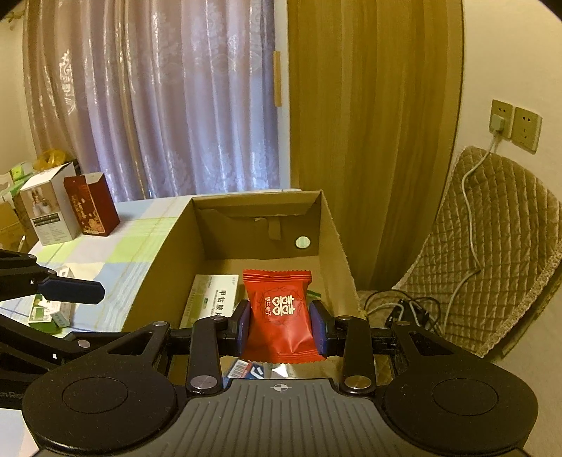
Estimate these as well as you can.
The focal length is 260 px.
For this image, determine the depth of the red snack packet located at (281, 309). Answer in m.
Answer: Looks like 0.140 metres.
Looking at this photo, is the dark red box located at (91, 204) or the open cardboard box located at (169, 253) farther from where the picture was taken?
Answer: The dark red box lies farther out.
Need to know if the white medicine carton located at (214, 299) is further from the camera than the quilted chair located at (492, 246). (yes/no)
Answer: no
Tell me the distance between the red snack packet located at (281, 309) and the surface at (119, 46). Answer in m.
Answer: My estimate is 1.646 metres.
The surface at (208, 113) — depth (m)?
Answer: 1.315 metres, roughly.
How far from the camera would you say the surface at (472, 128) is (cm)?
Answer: Roughly 52.8 centimetres from the viewpoint.
